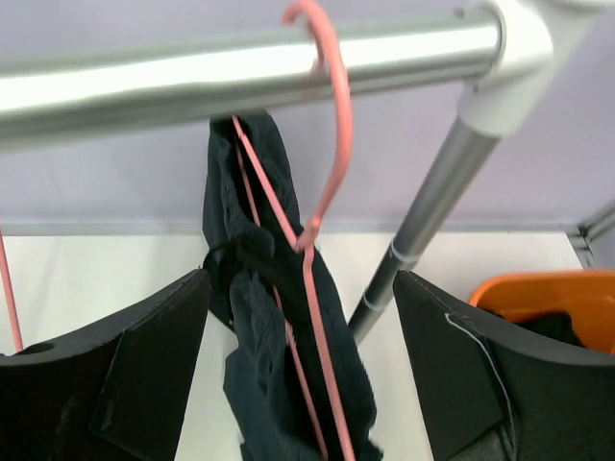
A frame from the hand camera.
(1) Guess how far the spot at pixel (427, 387) is from the lens. (in m) Roughly is fine.
Solution: ~0.12 metres
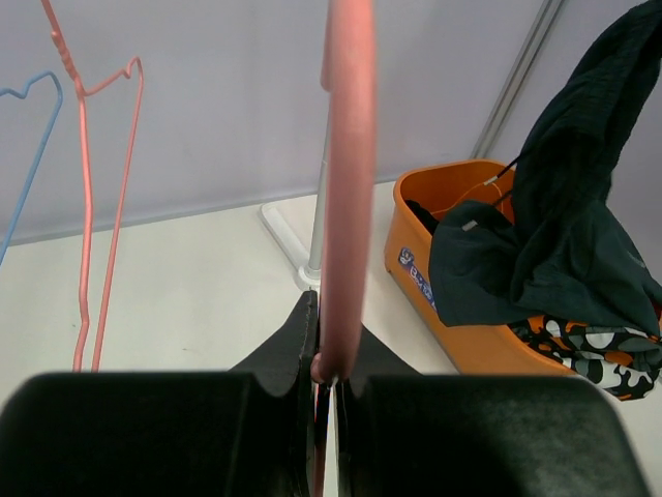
(2) Guess how far the spot at pixel (201, 229) is from the lens. (in m) Roughly is fine.
Solution: ~0.74 metres
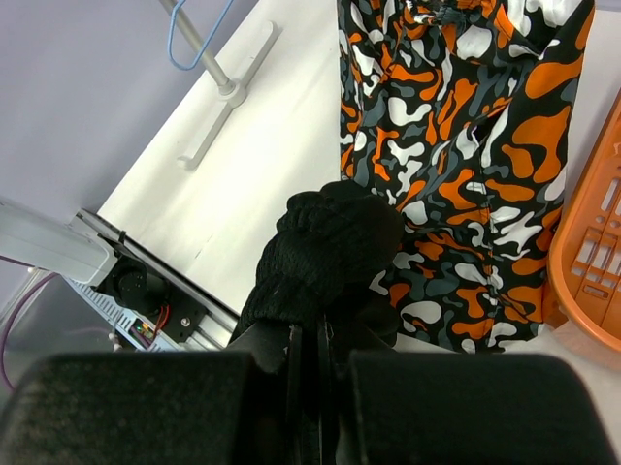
(3) Guess how far the spot at pixel (154, 49) is from the lens. (in m) Roughly is fine.
Solution: ~0.77 metres
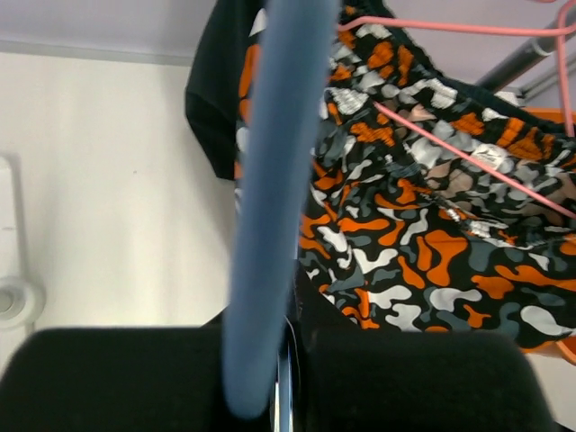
(4) Guess how far the spot at pixel (479, 157) is from the lens. (in m) Roughly is fine.
Solution: ~0.31 metres
